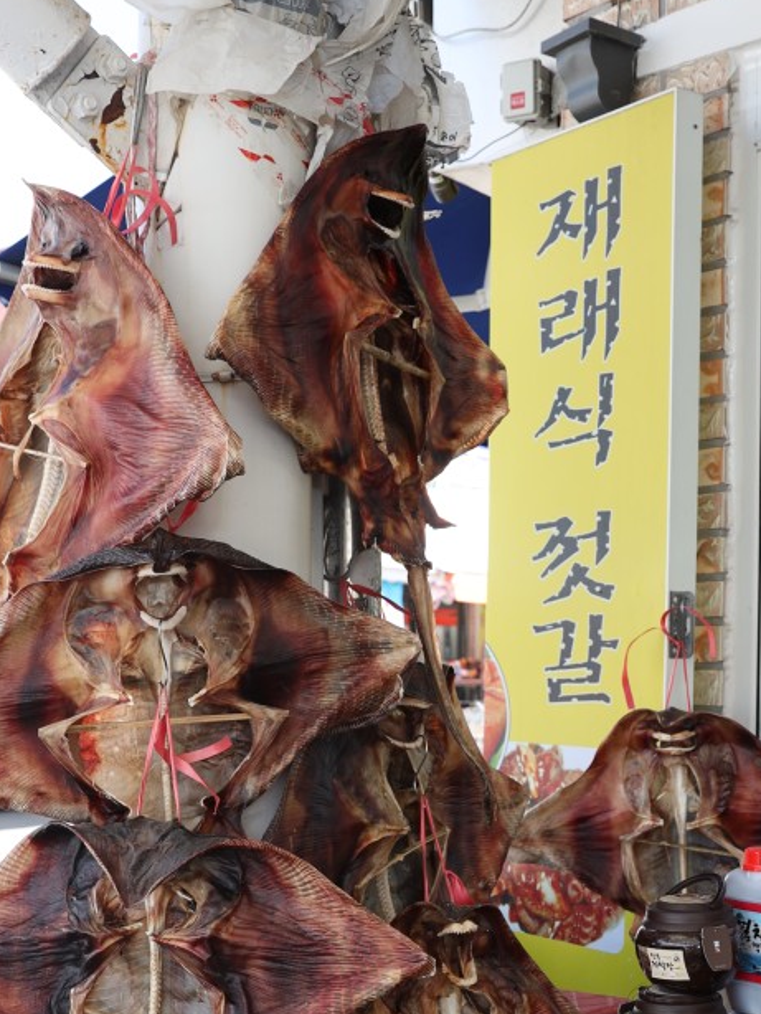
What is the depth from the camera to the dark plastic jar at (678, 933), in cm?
268.4
